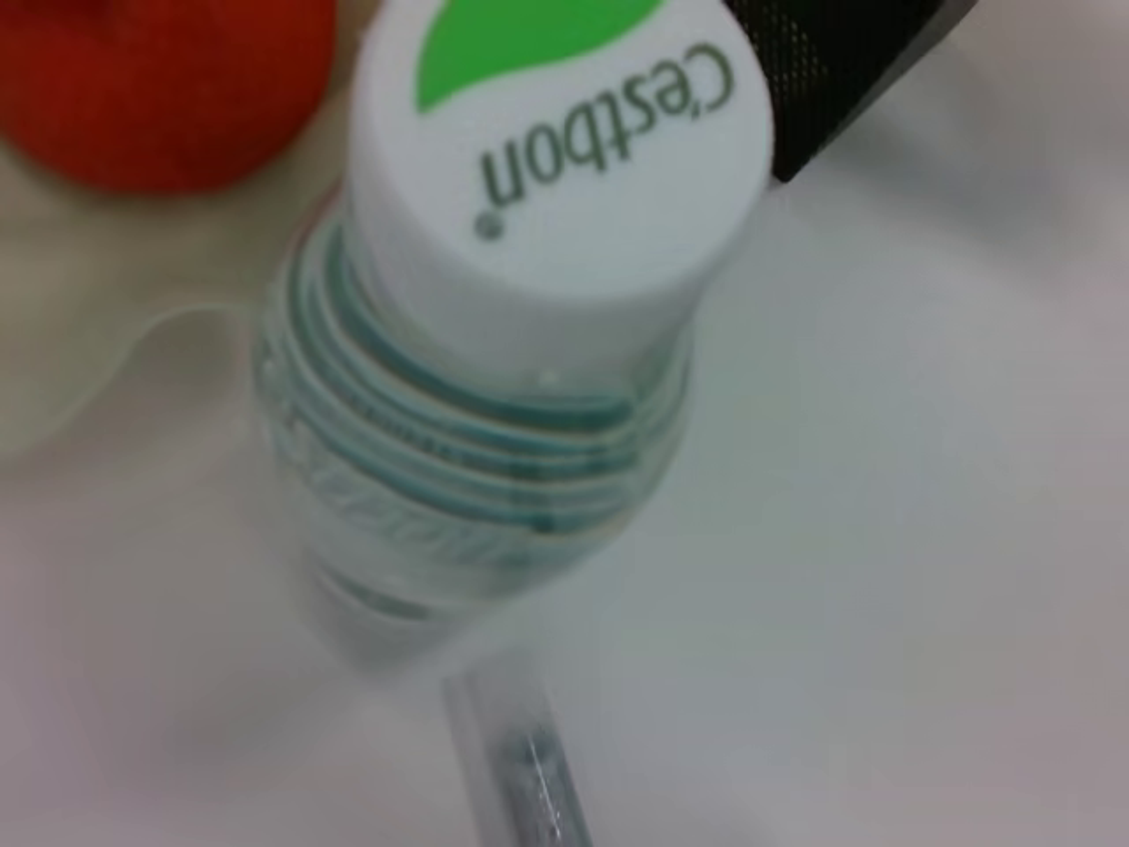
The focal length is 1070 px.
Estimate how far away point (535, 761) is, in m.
0.245
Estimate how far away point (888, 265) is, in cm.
29.1
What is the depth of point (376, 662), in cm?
24.4
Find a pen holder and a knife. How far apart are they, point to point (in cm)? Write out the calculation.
Pen holder: pixel (829, 73), depth ≈ 24.9 cm
Knife: pixel (521, 768), depth ≈ 24.3 cm
Offset in the image plane ≈ 17.3 cm
Depth offset = 24.9 - 24.3 = 0.6 cm
Total distance = √(offset in the image plane² + depth offset²) = √(17.3² + 0.6²) = 17.3 cm
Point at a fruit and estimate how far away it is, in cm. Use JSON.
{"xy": [161, 80], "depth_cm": 21.6}
